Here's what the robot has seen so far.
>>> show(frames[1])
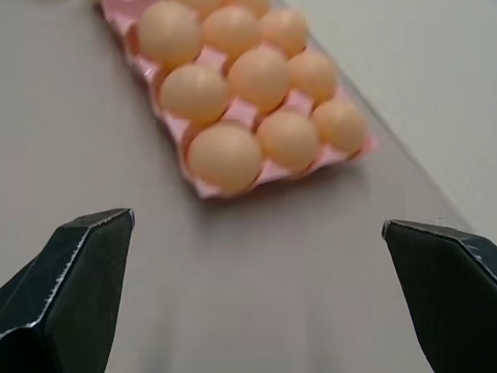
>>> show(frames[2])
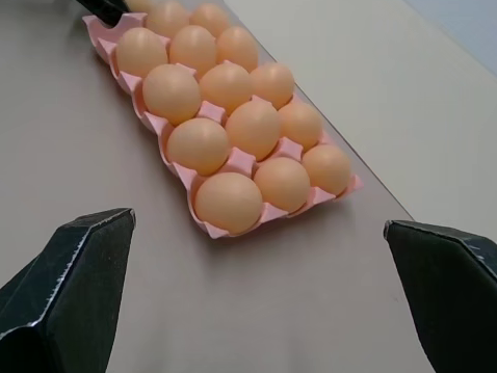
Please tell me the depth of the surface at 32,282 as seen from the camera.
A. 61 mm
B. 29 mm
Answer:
A
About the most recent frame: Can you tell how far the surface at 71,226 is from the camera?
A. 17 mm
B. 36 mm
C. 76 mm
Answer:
C
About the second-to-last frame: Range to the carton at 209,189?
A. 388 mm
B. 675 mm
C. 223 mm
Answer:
C
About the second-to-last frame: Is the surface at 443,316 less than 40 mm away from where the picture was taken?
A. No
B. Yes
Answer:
A
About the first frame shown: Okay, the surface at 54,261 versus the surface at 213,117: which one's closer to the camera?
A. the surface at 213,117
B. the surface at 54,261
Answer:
B
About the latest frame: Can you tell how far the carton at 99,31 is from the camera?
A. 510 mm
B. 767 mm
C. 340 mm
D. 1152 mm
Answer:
C
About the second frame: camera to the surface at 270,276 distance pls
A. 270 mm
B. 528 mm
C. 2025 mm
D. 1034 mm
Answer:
A
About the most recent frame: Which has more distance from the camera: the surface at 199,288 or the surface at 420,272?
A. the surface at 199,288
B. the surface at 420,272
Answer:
A
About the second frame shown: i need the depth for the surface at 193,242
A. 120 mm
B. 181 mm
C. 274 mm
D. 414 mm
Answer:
C
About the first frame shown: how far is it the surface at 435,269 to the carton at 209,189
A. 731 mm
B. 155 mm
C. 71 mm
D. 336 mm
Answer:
B
